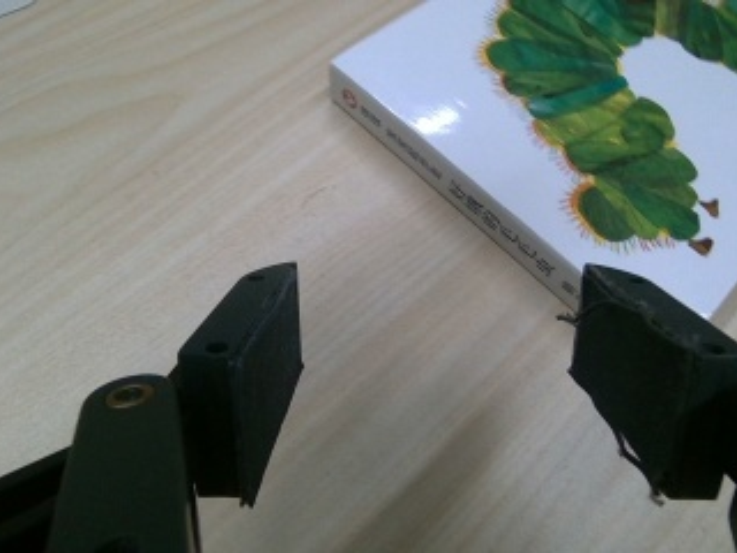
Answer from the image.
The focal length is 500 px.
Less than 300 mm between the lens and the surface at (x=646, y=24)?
Yes.
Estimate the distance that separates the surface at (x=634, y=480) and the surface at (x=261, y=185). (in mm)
Roughly 132 mm.
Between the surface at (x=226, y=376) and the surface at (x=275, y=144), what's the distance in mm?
Roughly 111 mm.
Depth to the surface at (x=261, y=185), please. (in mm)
Roughly 156 mm.
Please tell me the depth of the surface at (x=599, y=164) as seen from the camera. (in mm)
Roughly 144 mm.
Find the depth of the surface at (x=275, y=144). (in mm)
Roughly 162 mm.
